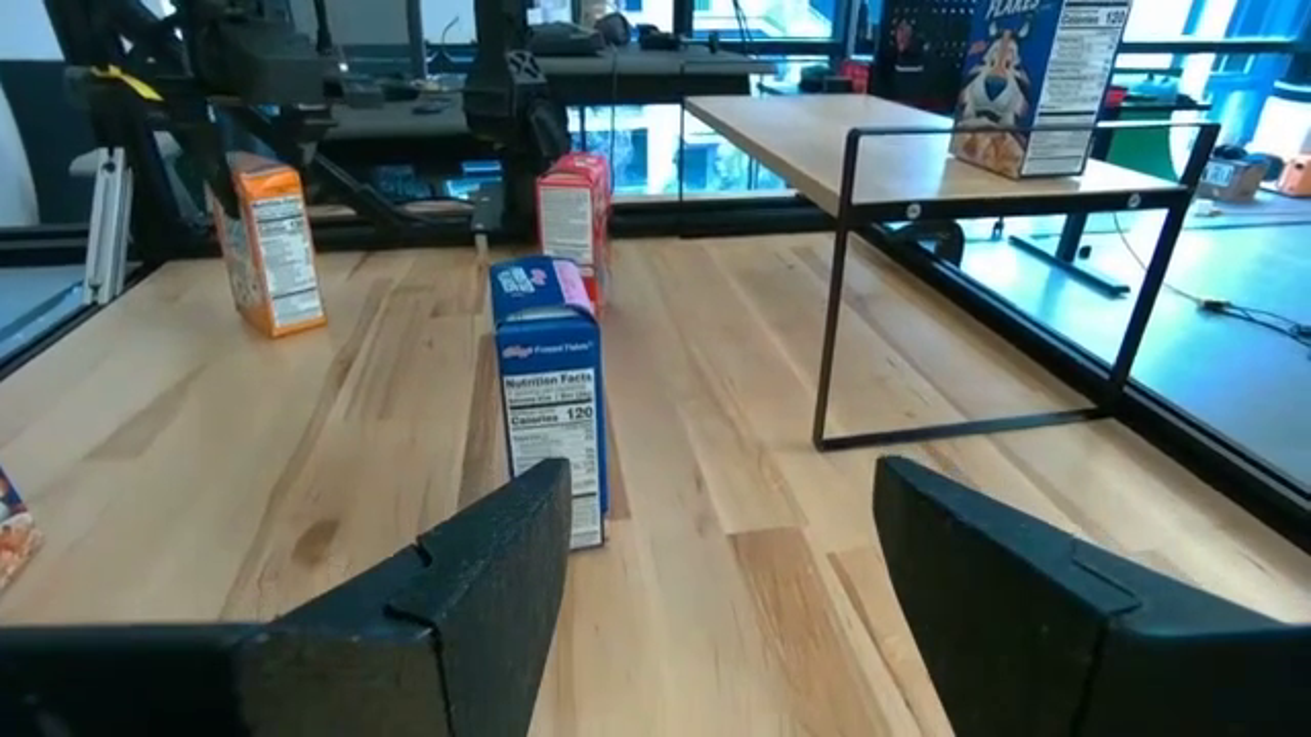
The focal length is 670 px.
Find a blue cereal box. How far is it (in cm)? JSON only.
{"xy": [1045, 41], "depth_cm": 33.5}
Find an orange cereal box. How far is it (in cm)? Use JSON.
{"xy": [21, 539], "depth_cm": 30.3}
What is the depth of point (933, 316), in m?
0.564
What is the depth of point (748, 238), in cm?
74.4
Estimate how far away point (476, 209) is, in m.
0.751
